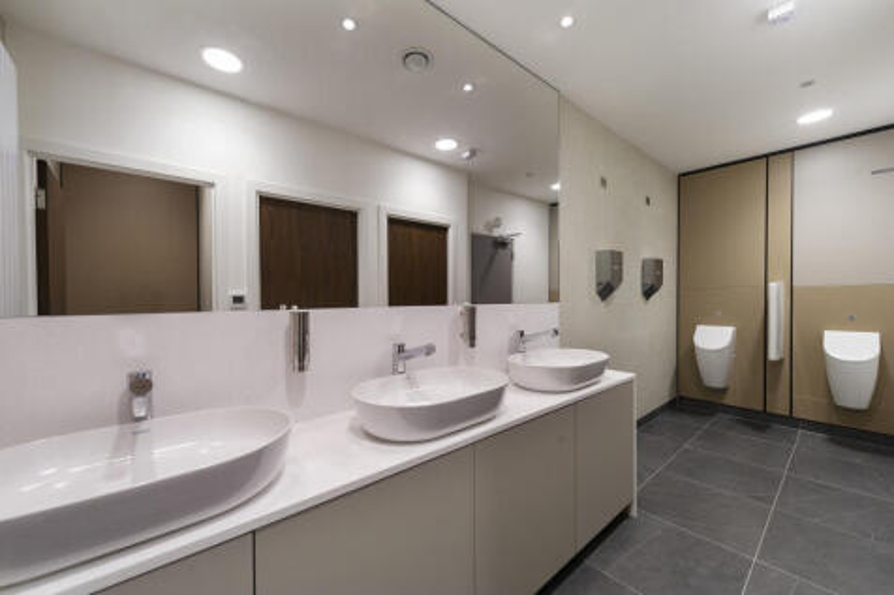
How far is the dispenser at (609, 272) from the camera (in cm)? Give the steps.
Edge pixels: (606, 249), (606, 300)
Actual size ≈ 39.1 cm
Size in pixels = 300 − 249 = 51 px
Focal length ≈ 350 px
Distance from the camera = focal length × actual size / size in pixels = 350 × 39.1 / 51 = 268.3 cm
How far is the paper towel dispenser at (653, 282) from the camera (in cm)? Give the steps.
Edge pixels: (647, 257), (647, 301)
Actual size ≈ 40.7 cm
Size in pixels = 301 − 257 = 44 px
Distance from the camera = focal length × actual size / size in pixels = 350 × 40.7 / 44 = 323.8 cm
